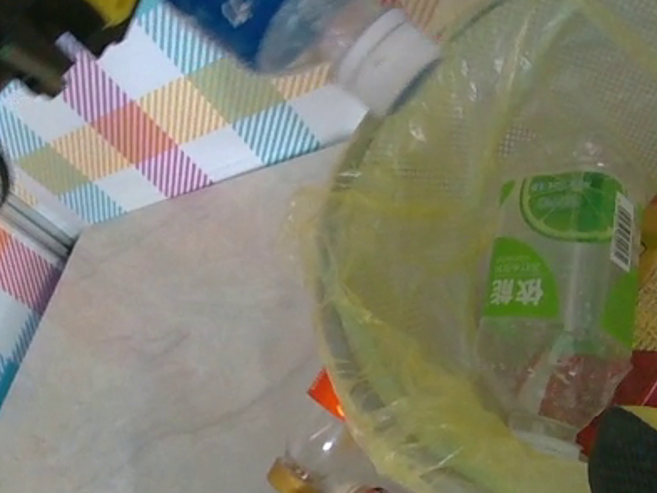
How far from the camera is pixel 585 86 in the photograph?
33.6cm

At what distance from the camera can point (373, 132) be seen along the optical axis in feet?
1.006

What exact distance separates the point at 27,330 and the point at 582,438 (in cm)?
89.8

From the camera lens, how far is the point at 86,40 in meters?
0.246

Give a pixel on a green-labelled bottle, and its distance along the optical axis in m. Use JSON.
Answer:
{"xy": [555, 296], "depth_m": 0.302}

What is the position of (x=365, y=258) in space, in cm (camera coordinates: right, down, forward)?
(1.5, 0.5, 28.5)

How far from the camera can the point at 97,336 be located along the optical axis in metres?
0.832

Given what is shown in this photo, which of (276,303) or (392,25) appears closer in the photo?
(392,25)

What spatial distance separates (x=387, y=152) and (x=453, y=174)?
42mm

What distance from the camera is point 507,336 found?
0.311m

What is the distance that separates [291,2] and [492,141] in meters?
0.168

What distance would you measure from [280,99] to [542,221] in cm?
49.4

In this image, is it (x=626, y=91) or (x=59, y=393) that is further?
(x=59, y=393)

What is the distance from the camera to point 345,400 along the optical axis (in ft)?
0.756

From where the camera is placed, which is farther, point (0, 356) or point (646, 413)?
point (0, 356)

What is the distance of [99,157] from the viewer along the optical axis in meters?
0.884

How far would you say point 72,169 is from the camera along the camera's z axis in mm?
913

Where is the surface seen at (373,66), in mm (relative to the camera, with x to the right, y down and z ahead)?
(14, -57, 207)
